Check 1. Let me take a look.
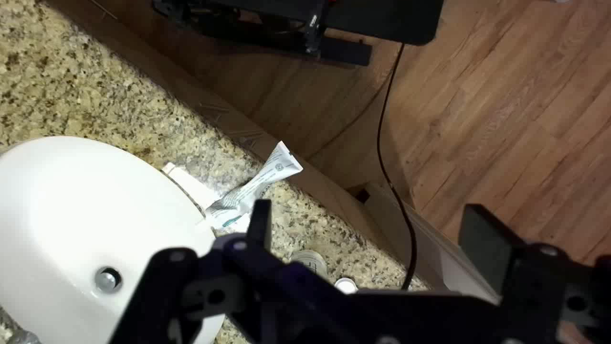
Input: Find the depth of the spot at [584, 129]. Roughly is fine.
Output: 132cm from the camera.
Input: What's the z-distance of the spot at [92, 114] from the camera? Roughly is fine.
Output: Depth: 48cm.
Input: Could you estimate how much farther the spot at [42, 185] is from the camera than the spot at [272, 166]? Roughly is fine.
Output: My estimate is 8cm.
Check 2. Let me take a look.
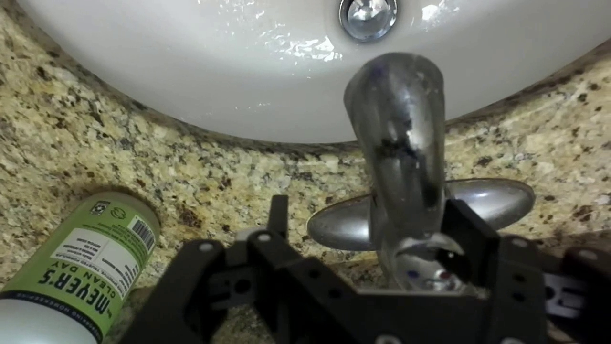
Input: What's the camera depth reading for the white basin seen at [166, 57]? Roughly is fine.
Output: The camera is 23cm from the white basin seen at [166, 57].
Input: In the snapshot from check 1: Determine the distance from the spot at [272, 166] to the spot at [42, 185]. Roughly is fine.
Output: Around 36cm, point to point.
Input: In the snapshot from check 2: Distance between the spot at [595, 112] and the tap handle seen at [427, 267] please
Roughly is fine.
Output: About 14cm apart.
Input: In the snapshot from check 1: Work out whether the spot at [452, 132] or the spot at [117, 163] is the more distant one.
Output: The spot at [452, 132].
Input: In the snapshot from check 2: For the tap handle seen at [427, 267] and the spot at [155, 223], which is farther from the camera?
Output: The more distant is the spot at [155, 223].
